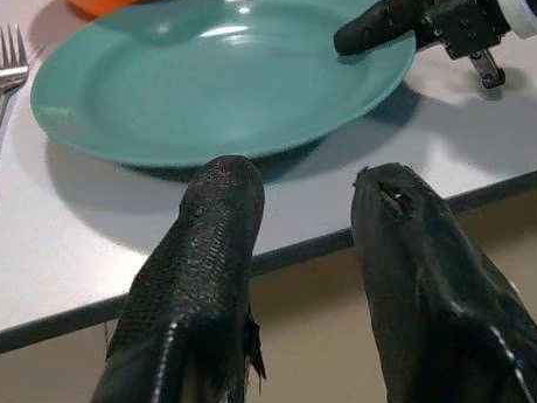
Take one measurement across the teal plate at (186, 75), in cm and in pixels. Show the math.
Physical size ≈ 22.3 cm
Opposite edges: (32, 98), (413, 43)
Size in the image = sqrt((413 - 32)^2 + (98 - 43)^2) = 385 px
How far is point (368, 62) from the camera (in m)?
0.31
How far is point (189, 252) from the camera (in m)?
0.06
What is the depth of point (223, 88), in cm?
31.6
